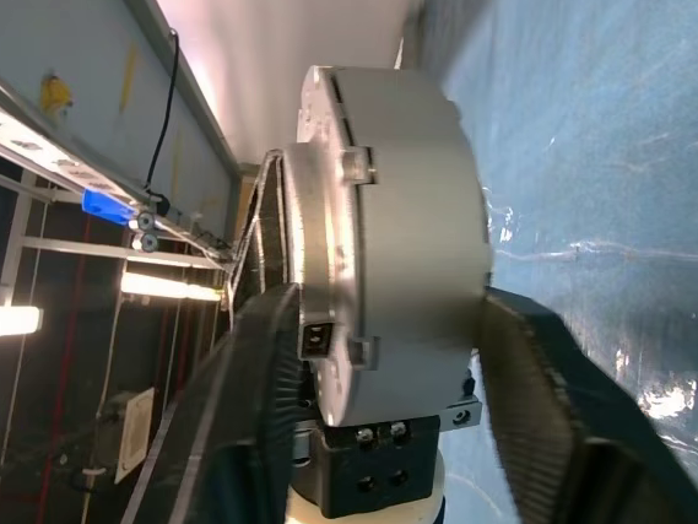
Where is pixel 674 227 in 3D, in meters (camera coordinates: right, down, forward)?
(0.111, -0.012, 0.171)

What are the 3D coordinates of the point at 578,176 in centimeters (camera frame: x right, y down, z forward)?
(11.1, -4.1, 23.8)

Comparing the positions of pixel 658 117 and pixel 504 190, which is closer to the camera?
pixel 658 117

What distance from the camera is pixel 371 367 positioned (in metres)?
0.095

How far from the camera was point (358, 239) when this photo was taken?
8.8 cm

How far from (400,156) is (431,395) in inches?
1.96

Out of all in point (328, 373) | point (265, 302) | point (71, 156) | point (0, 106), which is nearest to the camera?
point (265, 302)

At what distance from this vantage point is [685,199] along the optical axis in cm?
16.7

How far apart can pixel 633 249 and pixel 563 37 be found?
0.144 m

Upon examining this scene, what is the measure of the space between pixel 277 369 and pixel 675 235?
0.516 ft

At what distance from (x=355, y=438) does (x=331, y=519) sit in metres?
0.032

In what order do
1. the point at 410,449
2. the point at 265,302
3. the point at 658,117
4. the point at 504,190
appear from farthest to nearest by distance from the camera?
the point at 504,190 > the point at 658,117 > the point at 410,449 > the point at 265,302

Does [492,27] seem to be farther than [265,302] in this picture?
Yes

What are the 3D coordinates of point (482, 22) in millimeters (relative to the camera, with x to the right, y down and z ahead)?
(120, -216, 438)

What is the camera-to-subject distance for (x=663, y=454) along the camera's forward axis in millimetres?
64

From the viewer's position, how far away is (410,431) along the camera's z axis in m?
0.128

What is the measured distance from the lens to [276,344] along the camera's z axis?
7.6cm

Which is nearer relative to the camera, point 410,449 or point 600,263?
point 410,449

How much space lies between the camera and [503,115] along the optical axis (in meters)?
0.354

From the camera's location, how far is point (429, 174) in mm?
93

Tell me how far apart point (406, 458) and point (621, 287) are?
0.393 ft

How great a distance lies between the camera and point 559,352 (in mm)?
74

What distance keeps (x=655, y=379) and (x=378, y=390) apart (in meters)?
0.122
